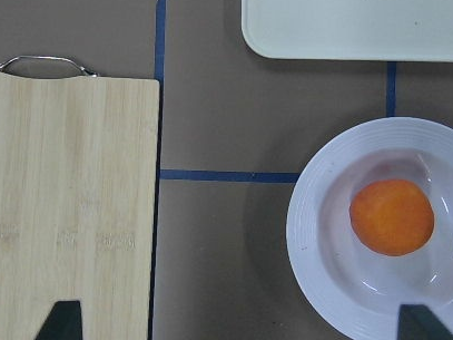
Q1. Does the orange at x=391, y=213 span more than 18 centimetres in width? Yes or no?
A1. No

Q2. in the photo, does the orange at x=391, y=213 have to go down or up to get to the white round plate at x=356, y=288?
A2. Down

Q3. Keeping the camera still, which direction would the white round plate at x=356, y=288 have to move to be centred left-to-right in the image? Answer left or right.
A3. Left

